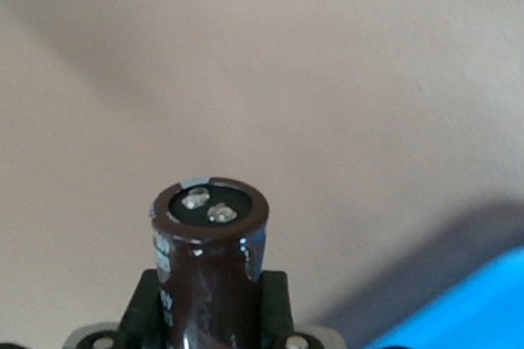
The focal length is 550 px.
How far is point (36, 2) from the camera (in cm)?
27.4
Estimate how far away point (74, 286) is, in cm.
33.4
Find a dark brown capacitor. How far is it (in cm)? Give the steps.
Pixel: (209, 256)
Edge pixels: (161, 300), (259, 300)
Apparent size = 259 - 161 = 98 px
Physical size ≈ 2.4 cm
Depth = focal length · physical size / apparent size = 550 · 2.4 / 98 = 13.5 cm
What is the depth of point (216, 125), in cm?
29.0
